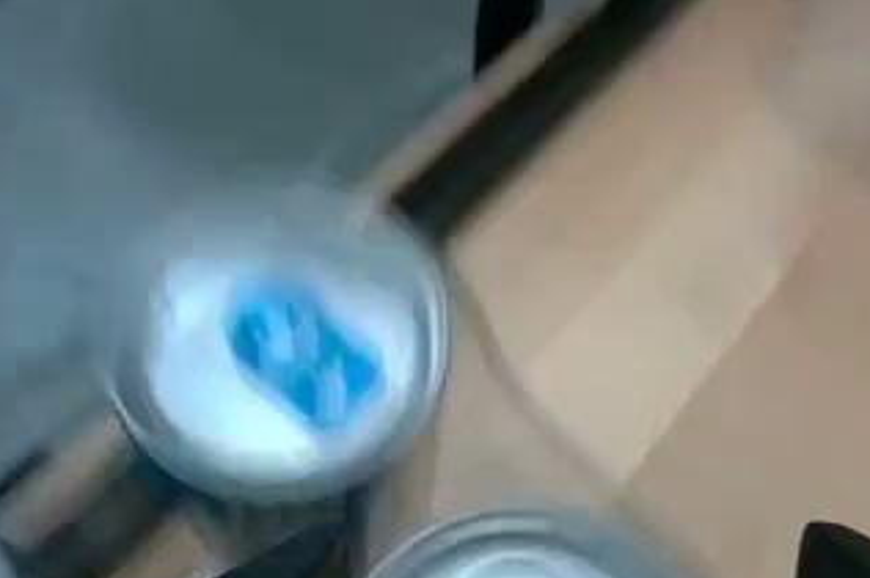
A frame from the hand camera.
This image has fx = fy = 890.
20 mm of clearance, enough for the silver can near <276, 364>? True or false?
False.
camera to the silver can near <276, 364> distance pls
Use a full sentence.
Seen from the camera, the silver can near <276, 364> lies at a depth of 127 mm.
